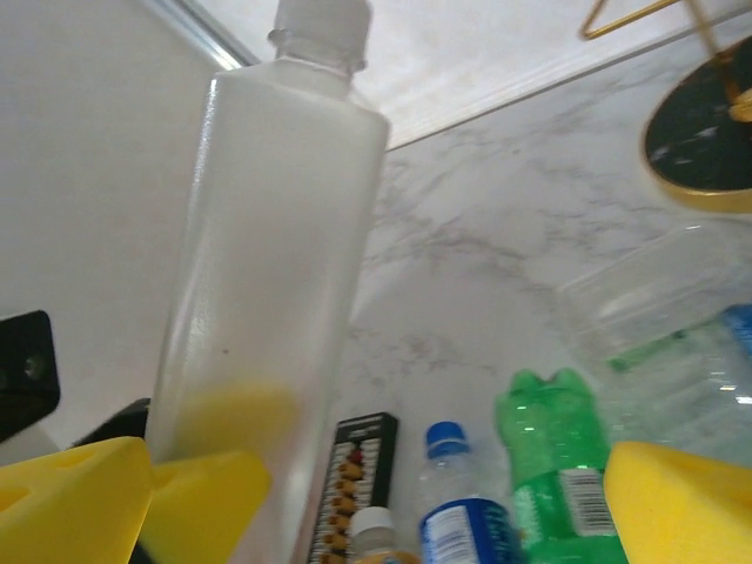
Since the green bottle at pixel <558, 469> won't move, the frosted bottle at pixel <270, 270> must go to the right in the image to meet it.
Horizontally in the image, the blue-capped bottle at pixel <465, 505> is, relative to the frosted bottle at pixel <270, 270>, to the right.
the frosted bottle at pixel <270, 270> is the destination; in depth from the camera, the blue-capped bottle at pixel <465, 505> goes closer
